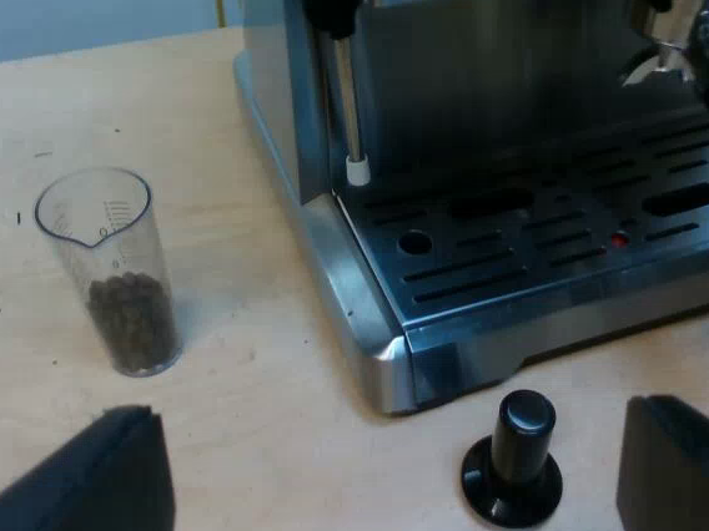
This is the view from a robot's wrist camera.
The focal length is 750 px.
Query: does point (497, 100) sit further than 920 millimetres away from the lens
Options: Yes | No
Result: No
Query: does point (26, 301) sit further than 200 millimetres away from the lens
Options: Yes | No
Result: Yes
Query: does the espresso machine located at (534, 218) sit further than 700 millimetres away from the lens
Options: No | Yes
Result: No
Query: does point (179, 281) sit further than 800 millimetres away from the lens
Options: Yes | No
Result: No
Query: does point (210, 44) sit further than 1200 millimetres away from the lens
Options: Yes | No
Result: No
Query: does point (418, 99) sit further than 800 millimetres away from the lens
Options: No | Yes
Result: No
